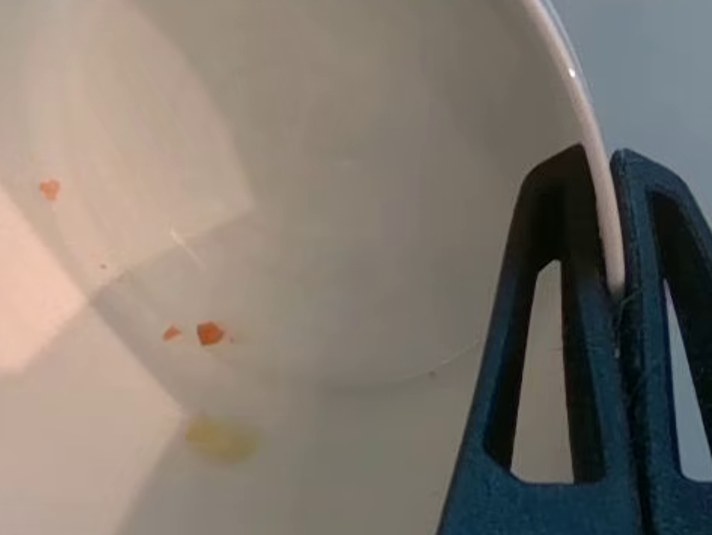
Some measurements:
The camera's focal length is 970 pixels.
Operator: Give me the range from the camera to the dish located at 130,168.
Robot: Approximately 7.6 inches.
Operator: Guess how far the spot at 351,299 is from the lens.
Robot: Approximately 7.7 inches.
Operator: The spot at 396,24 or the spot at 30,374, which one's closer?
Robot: The spot at 396,24.
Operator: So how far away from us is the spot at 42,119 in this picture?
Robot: Approximately 7.4 inches.
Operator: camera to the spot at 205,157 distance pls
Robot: Approximately 7.6 inches.
